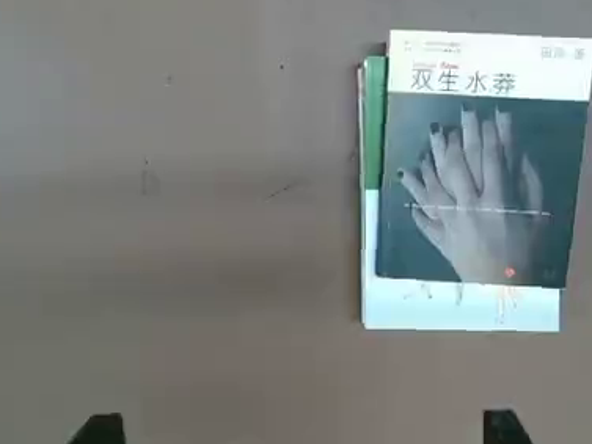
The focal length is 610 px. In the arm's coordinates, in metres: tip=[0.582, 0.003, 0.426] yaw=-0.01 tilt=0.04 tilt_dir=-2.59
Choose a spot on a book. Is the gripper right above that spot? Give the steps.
Book: at (486, 176)
Going straight down, the gripper lands at: (349, 199)
Error right in the picture ≈ 0.116 m
Error up in the picture ≈ 0.026 m
Picture right, in the arm's axes = (cos(yaw), sin(yaw)) = (cos(-0.01), sin(-0.01)) = (1.000, -0.010)
Picture up, in the arm's axes = (-sin(yaw), cos(yaw)) = (0.010, 1.000)
Move = error right · picture right + error up · picture up = 0.116 · (1.000, -0.010) + 0.026 · (0.010, 1.000) = (0.116, 0.025) m
Target = tip + move = (0.582, 0.003) + (0.116, 0.025) = (0.698, 0.028) m
Distance to move = √(0.116² + 0.025²) = 0.119 m
Lined up (within 0.02 m)? 0.119 ≥ 0.02, so no
